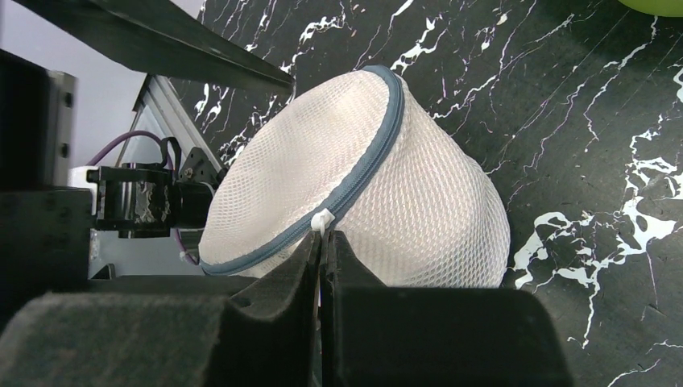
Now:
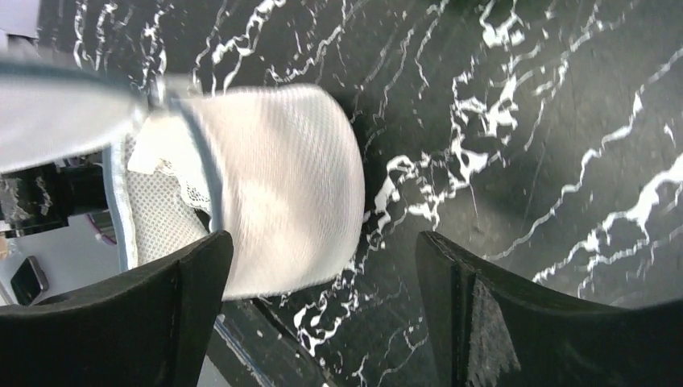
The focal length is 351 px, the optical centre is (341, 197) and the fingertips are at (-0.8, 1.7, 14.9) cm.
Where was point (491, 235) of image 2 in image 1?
[674, 312]
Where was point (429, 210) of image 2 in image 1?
[586, 276]
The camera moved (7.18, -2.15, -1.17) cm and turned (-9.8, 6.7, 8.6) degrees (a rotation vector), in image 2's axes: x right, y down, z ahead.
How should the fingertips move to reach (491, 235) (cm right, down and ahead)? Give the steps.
In image 1: (674, 312)
Lens distortion: small
Without the rotation = (674, 312) rotated by (9.8, -6.7, -8.6) degrees = (604, 200)
Parallax in x = 604 - 491 = 113 px
Pixels from centre = 604 - 341 = 263 px
Depth = (focal length * move right - pixels from centre * move ahead) / parallax = (351 * 7.18 - 263 * (-1.17)) / 113 = (2520.18 - (-307.71)) / 113 = 2827.89 / 113 = 25.0 cm
Right of the camera = (x - centre x) * depth / focal length = (491 - 341) * 25.0 / 351 = 10.7 cm
Down from the camera = (y - centre y) * depth / focal length = (235 - 197) * 25.0 / 351 = 2.7 cm
Offset = (right, down, depth) - fingertips = (10.7, 2.7, 25.0) - (-0.8, 1.7, 14.9) = (11.5, 1.0, 10.1) cm
Is that point where the fingertips would close? no
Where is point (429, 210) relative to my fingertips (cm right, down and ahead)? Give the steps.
In image 1: (586, 276)
Lens distortion: small
Without the rotation = (586, 276) rotated by (9.8, -6.7, -8.6) degrees = (530, 180)
Parallax in x = 530 - 429 = 101 px
Pixels from centre = 530 - 341 = 189 px
Depth = (focal length * move right - pixels from centre * move ahead) / parallax = (351 * 7.18 - 189 * (-1.17)) / 101 = (2520.18 - (-221.13)) / 101 = 2741.31 / 101 = 27.1 cm
Right of the camera = (x - centre x) * depth / focal length = (429 - 341) * 27.1 / 351 = 6.8 cm
Down from the camera = (y - centre y) * depth / focal length = (210 - 197) * 27.1 / 351 = 1.0 cm
Offset = (right, down, depth) - fingertips = (6.8, 1.0, 27.1) - (-0.8, 1.7, 14.9) = (7.6, -0.7, 12.2) cm
Is that point where the fingertips would close? no
